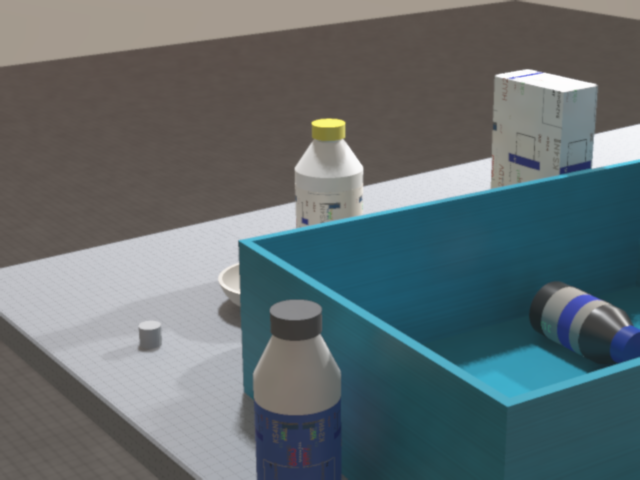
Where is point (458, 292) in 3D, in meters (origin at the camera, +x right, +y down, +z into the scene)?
(0.112, 0.042, 0.963)

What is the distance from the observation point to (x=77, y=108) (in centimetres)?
453.9

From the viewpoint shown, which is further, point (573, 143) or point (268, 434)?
point (573, 143)

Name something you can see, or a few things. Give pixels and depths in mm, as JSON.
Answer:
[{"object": "cap", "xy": [150, 334], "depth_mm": 959}]

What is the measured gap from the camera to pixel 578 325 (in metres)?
0.91

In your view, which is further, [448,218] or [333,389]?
[448,218]

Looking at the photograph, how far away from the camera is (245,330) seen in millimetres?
867

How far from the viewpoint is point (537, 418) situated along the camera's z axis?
62.0 centimetres

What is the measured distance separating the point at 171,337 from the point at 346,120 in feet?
11.08

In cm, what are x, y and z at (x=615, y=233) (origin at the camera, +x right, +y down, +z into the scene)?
(25.7, -0.6, 103.9)

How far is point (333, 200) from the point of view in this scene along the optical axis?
107.9 centimetres

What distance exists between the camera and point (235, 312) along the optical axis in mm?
1032

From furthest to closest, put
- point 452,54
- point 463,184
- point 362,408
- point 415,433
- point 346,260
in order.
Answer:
1. point 452,54
2. point 463,184
3. point 346,260
4. point 362,408
5. point 415,433

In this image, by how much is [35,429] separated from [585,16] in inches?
196.10

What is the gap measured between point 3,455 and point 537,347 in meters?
1.36

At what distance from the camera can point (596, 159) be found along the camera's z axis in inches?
58.10

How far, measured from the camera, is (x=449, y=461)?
66.3 centimetres

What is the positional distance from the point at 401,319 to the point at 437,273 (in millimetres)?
47
